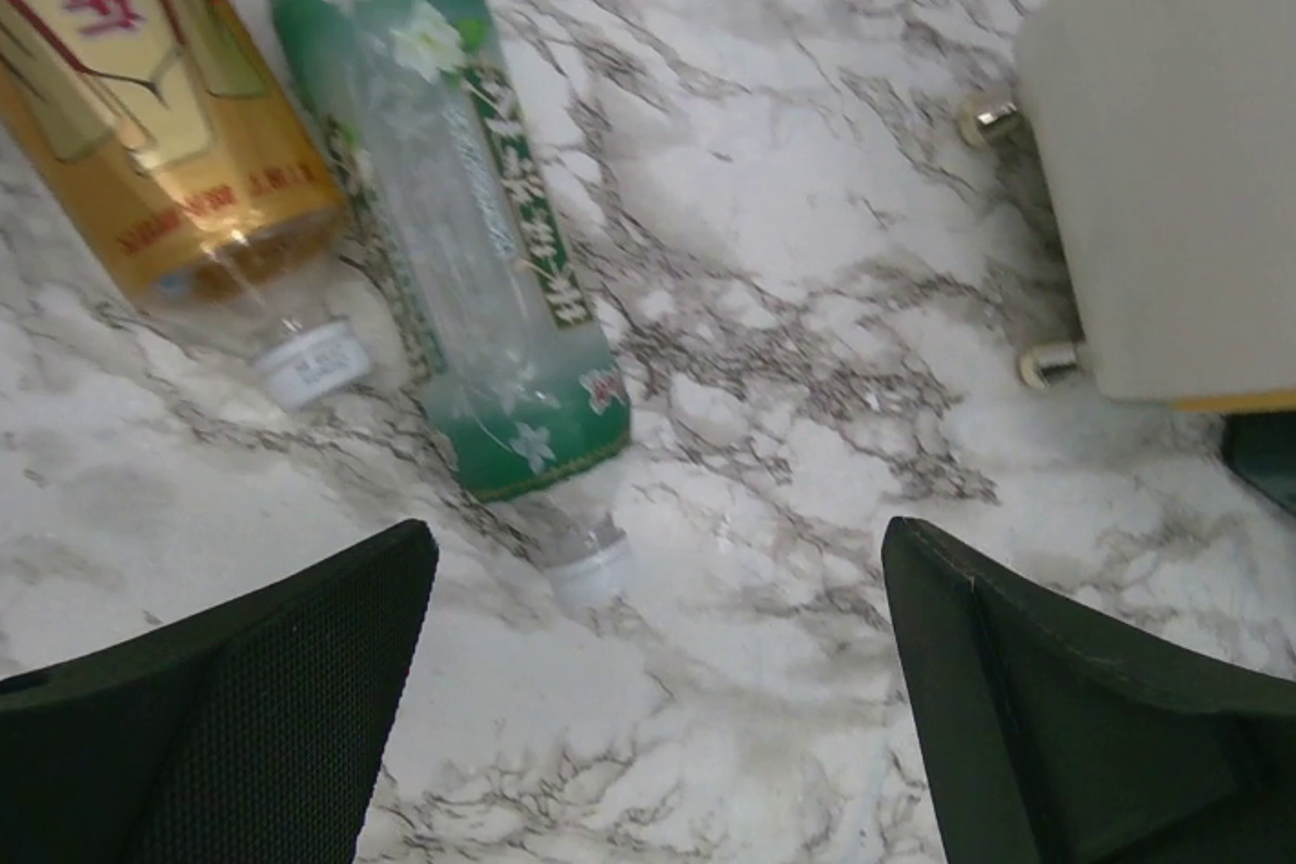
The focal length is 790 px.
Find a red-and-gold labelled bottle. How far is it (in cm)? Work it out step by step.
Pixel: (122, 77)
Edge pixels: (76, 227), (278, 87)
Apparent size = √((278 - 76)² + (227 - 87)²) = 246 px
Physical size ≈ 6.3 cm
Distance from the camera = focal length × physical size / apparent size = 790 × 6.3 / 246 = 20.2 cm
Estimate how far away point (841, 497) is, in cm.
35.6
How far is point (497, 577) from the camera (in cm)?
29.2
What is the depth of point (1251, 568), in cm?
47.9
